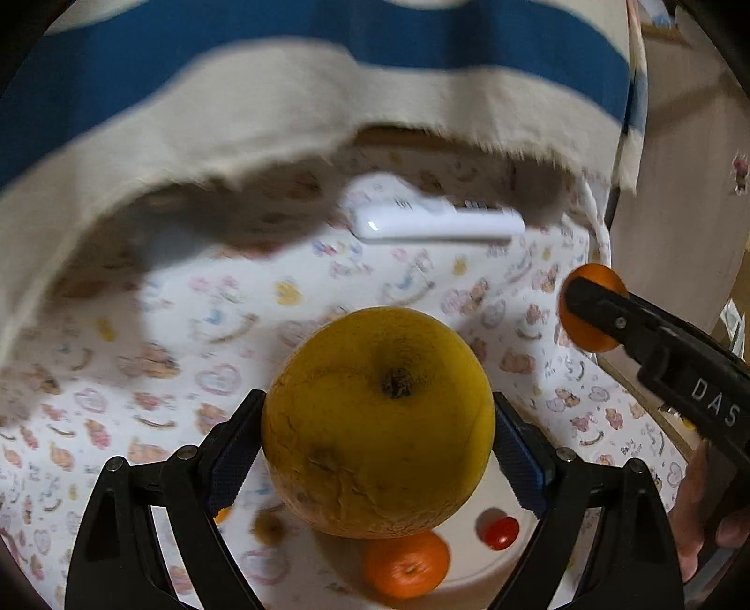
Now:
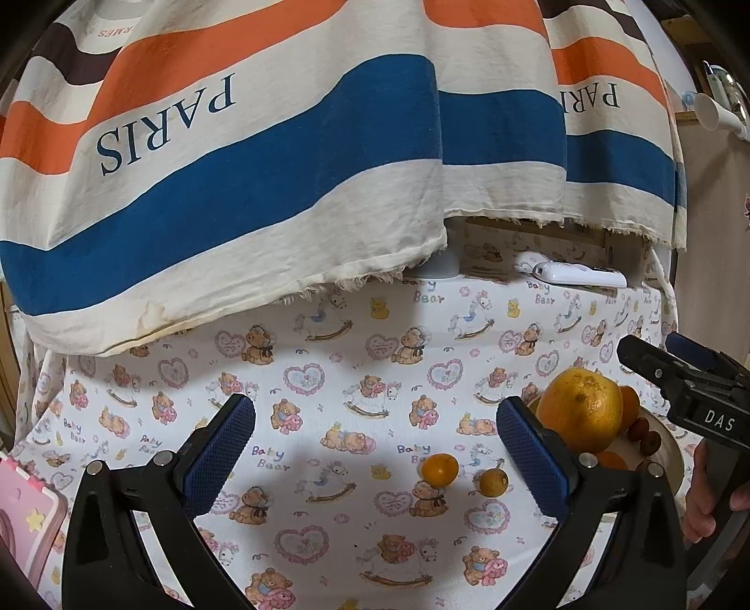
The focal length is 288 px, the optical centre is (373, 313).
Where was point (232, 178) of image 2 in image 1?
out of view
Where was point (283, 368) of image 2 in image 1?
[74, 395]
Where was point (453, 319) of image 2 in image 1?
[194, 325]
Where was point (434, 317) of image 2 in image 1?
[169, 327]
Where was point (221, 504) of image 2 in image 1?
[76, 525]
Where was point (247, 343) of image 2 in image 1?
[42, 379]
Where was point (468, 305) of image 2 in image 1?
[209, 302]
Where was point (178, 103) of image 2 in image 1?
out of view
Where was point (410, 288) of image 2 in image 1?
[131, 298]
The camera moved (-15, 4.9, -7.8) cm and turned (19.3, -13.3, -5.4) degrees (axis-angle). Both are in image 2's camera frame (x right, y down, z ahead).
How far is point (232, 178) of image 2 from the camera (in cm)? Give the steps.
Same point in image 1: out of view, so can't triangulate
Depth ≈ 14.9 cm
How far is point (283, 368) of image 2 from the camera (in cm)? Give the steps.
Same point in image 1: (74, 395)
Lens distortion: too large to triangulate
Depth ≈ 24.0 cm
